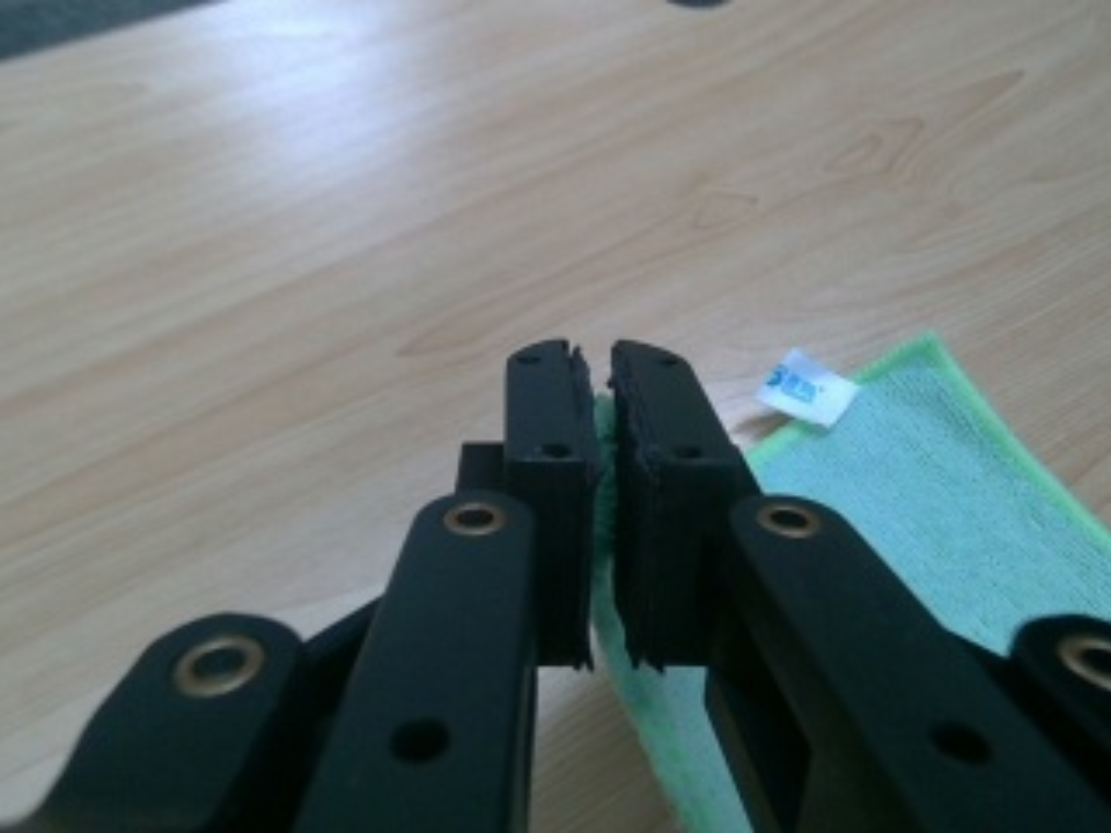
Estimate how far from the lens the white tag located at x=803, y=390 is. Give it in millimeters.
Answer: Around 243mm.
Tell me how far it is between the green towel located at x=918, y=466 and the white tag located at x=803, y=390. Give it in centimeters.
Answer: Around 4.4cm.
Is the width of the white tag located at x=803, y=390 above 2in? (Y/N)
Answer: N.
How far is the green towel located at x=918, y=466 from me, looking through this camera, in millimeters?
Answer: Around 240mm.
